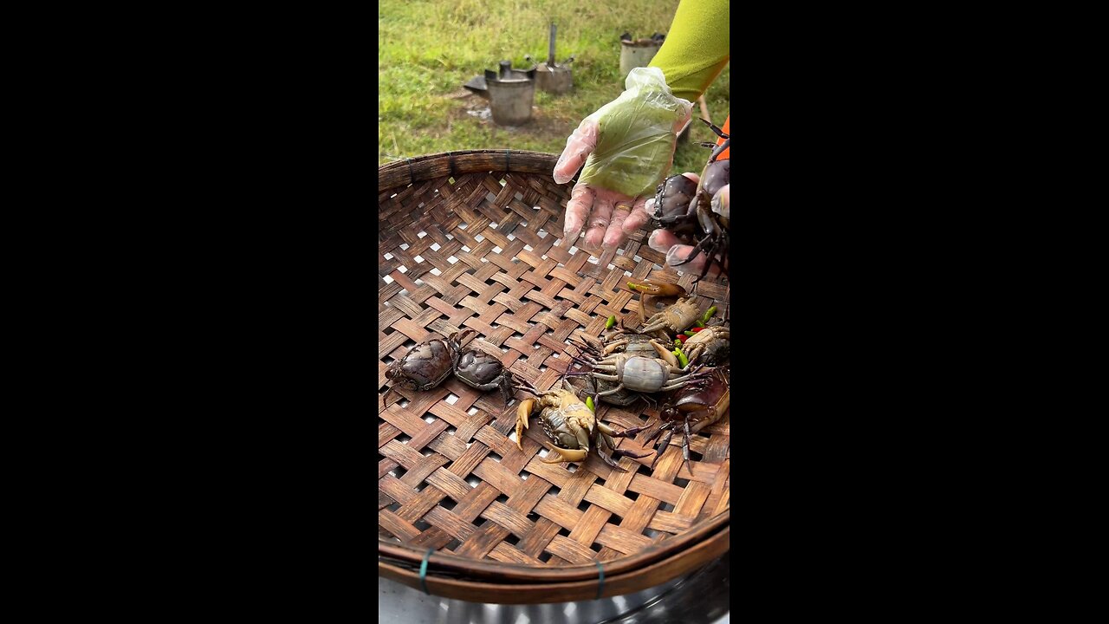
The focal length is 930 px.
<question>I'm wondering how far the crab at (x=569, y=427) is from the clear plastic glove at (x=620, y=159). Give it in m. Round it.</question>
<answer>0.28 m</answer>
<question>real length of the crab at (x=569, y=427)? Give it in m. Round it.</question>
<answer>0.13 m</answer>
